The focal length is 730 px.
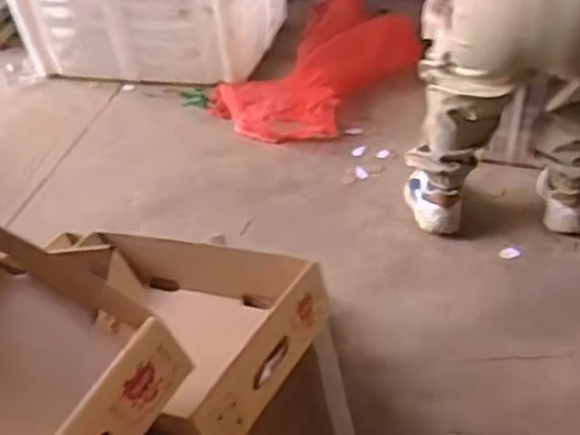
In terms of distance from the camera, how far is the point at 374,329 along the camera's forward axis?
1112 mm

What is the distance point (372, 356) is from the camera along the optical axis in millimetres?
1078

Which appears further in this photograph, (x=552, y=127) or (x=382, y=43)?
(x=382, y=43)

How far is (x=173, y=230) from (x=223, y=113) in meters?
0.406

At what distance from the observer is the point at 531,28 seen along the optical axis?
95.6cm

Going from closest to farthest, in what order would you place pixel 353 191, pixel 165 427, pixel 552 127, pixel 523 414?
pixel 165 427 < pixel 523 414 < pixel 552 127 < pixel 353 191

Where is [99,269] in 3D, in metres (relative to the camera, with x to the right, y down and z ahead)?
(-0.160, 0.044, 0.594)

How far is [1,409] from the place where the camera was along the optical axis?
1.862 ft

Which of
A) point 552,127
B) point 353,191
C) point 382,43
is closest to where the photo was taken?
point 552,127

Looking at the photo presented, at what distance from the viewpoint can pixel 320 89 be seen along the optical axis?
1.603 m

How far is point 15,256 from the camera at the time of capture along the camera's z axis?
622 mm

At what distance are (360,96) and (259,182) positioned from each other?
14.85 inches

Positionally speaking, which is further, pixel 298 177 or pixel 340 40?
pixel 340 40

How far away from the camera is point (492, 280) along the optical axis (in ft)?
3.874

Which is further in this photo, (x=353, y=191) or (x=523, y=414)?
(x=353, y=191)

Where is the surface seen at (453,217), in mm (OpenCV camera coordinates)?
(271, 4, 1262)

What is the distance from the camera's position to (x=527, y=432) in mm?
972

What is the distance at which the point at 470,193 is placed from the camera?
4.444 feet

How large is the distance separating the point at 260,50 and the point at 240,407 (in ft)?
4.202

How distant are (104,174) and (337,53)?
24.80 inches

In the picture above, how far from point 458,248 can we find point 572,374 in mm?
295

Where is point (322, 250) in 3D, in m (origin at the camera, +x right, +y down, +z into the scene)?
(0.051, 0.057, 1.220)

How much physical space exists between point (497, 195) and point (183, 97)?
746 millimetres
